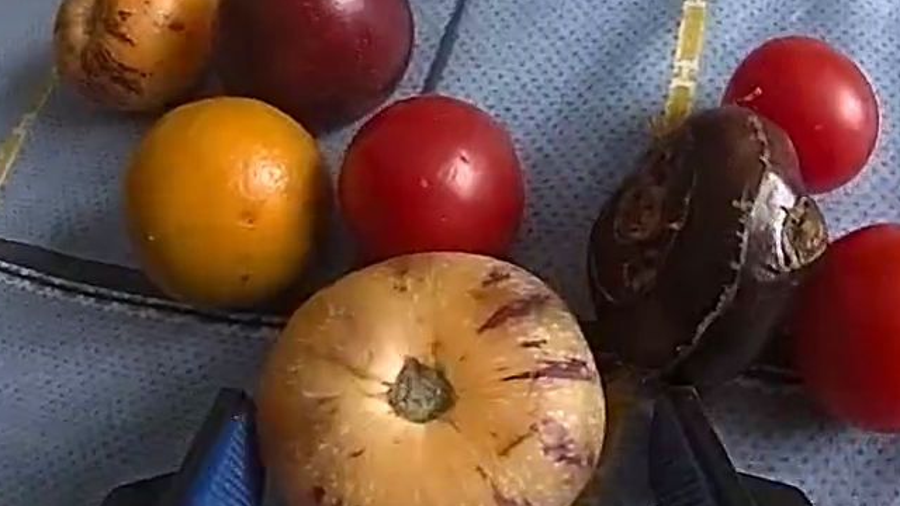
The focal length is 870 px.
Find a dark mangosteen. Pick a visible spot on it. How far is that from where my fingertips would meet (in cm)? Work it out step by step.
Where the fingertips would meet: pixel (468, 427), depth ≈ 12.9 cm
Dark mangosteen: pixel (702, 243), depth ≈ 11.0 cm
Ahead = object depth − fingertip depth = 11.0 − 12.9 = -1.9 cm
Right of the fingertips ≈ 3.0 cm
Down from the fingertips ≈ -2.9 cm
Distance = √(ahead² + right² + down²) = √((-1.9)² + 3.0² + (-2.9)²) = 4.6 cm
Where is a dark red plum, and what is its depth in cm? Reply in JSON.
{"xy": [314, 27], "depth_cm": 15.2}
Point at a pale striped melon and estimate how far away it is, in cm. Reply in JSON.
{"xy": [432, 408], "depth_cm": 10.8}
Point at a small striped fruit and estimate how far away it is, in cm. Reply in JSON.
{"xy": [131, 27], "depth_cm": 16.8}
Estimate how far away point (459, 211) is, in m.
0.128
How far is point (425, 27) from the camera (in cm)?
18.4
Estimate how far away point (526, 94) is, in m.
0.169
